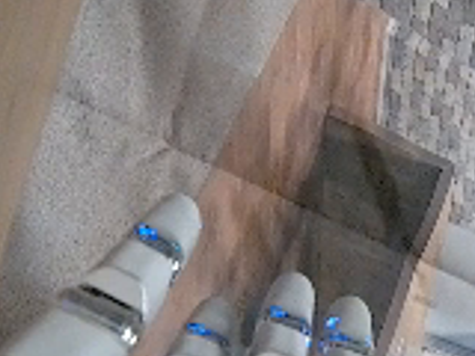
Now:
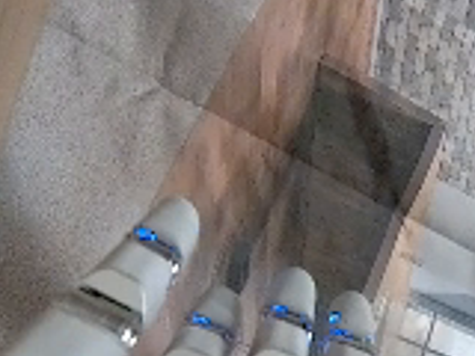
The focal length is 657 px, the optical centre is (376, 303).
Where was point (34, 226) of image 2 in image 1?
[49, 294]
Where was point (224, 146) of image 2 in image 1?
[234, 203]
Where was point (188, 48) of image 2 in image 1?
[196, 107]
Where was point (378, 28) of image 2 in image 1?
[384, 75]
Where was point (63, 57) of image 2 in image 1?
[72, 125]
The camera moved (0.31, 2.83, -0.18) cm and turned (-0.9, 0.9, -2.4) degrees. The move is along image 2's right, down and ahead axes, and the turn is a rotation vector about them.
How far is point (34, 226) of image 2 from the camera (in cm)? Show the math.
In image 1: (49, 294)
Lens distortion: small, but non-square pixels can throw off triangulation
Depth ≈ 49.0 cm
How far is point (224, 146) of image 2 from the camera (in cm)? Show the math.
In image 1: (234, 203)
Lens distortion: small, but non-square pixels can throw off triangulation
Depth ≈ 54.1 cm
